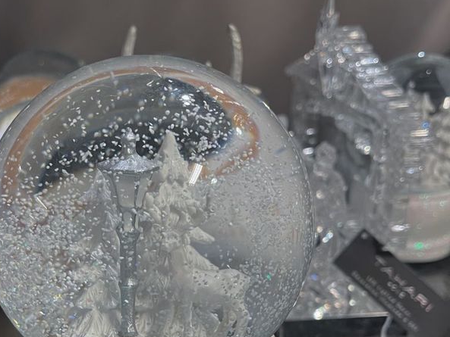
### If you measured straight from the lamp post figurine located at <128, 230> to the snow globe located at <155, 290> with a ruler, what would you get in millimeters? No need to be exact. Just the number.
20

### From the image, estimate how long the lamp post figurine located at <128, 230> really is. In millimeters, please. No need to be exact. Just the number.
60

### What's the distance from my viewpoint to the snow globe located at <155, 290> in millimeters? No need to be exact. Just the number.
296

